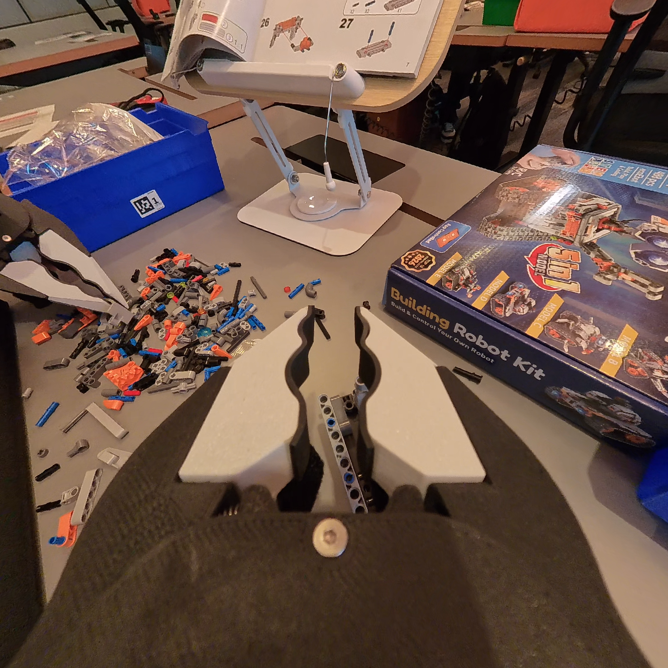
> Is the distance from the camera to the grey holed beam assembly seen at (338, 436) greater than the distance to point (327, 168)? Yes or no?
no
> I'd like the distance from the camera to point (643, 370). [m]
0.185 metres or so.
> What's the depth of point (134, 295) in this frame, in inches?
Depth: 15.0 inches.
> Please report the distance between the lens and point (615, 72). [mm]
Estimated at 784 millimetres.
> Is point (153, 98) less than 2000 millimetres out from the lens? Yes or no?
yes
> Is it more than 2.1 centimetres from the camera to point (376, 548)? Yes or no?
yes
